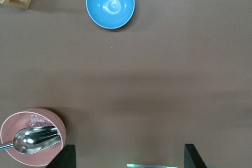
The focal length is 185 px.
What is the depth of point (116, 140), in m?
0.667
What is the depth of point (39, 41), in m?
0.583
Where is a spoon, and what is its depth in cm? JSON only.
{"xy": [33, 139], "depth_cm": 60.1}
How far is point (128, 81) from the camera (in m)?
0.607
